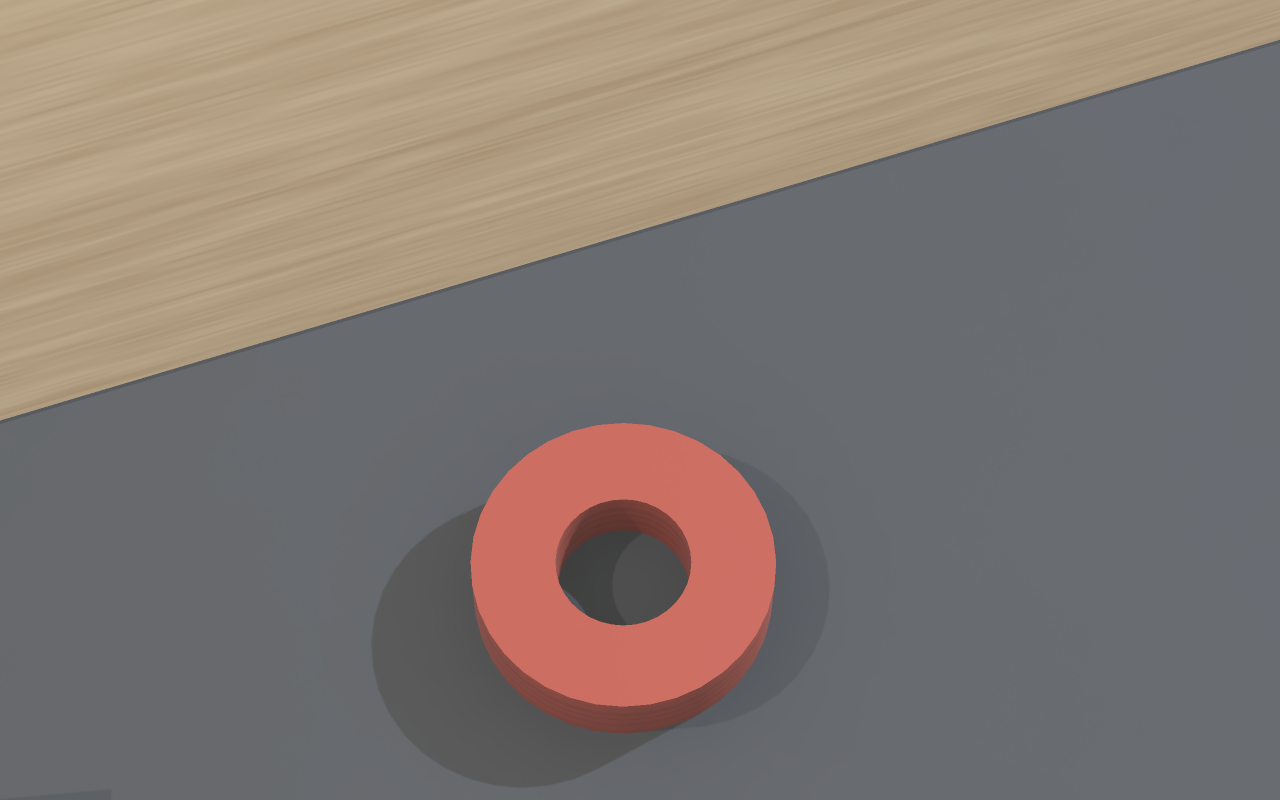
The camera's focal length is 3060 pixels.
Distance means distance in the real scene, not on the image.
[INFO] Euclidean distance the spot at pixel 705,477 to the spot at pixel 1069,334: 106 mm.
[INFO] Euclidean distance the spot at pixel 182,671 to the spot at pixel 1006,338: 220 mm.
[INFO] Euclidean distance the spot at pixel 698,38 to the spot at pixel 449,681: 603 mm.
[INFO] the spot at pixel 1069,334 depth from viewpoint: 768 mm.
[INFO] farthest of the spot at pixel 1006,338 and the spot at pixel 698,38: The spot at pixel 698,38.
[INFO] the spot at pixel 182,671 distance from lens: 729 mm.
[INFO] depth of the spot at pixel 696,533: 724 mm.
[INFO] the spot at pixel 705,477 camera distance: 730 mm.
